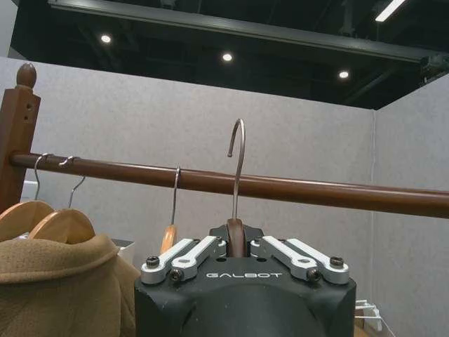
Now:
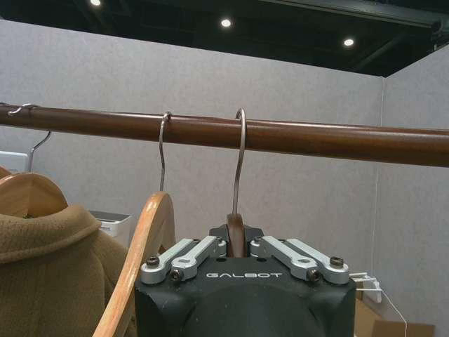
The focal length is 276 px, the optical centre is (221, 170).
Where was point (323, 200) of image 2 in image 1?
[321, 227]
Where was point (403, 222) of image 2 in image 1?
[398, 249]
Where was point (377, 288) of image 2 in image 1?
[377, 316]
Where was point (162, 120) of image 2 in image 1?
[176, 173]
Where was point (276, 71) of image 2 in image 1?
[273, 105]
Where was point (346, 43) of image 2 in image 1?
[341, 75]
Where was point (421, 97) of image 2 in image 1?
[409, 130]
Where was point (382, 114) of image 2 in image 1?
[374, 144]
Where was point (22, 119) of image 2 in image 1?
[66, 168]
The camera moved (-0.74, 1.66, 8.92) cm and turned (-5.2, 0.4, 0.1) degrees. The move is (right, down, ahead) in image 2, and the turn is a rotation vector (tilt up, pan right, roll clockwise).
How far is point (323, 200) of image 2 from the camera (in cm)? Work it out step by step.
Match in image 1: (321, 227)
Lens distortion: small
With the camera's turn undone = (321, 227) rotated by (5.2, -0.4, -0.1) degrees = (317, 201)
Disparity in x = 317 - 323 = -6 px, too small to triangulate
Depth by eye ≈ 186.4 cm
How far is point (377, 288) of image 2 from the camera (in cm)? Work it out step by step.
Match in image 1: (377, 316)
Lens distortion: small
With the camera's turn undone = (377, 316) rotated by (5.2, -0.4, -0.1) degrees = (368, 285)
Disparity in x = 368 - 377 = -9 px, too small to triangulate
Depth by eye ≈ 168.8 cm
